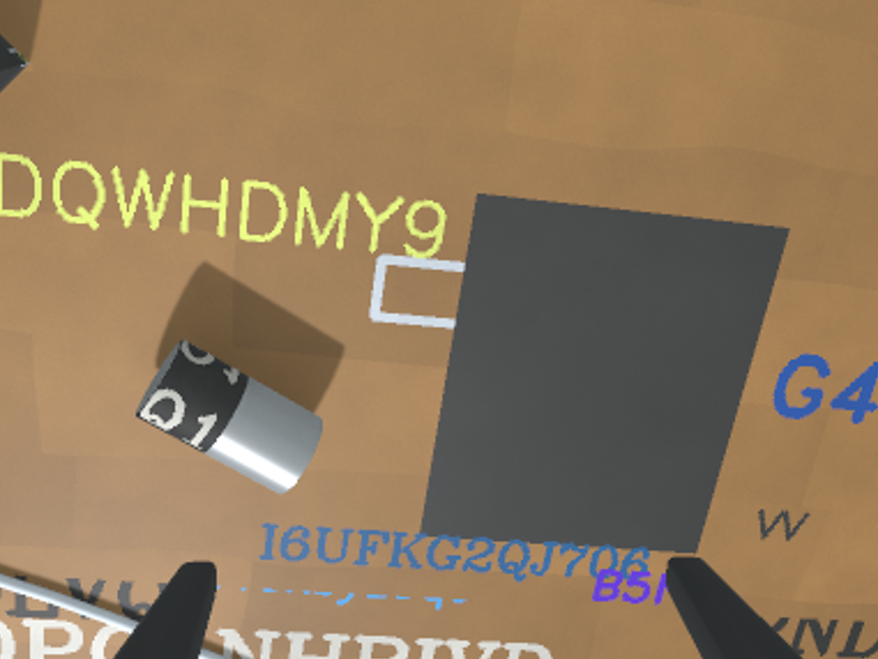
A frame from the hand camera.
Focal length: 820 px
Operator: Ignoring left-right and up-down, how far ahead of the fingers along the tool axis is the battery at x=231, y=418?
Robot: 0.11 m
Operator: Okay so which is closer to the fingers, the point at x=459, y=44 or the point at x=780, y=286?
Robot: The point at x=459, y=44
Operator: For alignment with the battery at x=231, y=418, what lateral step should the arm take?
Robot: 0.05 m left
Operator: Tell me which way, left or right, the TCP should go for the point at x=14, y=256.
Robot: Left
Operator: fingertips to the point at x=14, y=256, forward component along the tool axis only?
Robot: 0.13 m
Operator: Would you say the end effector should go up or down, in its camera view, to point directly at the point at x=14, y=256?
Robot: Up
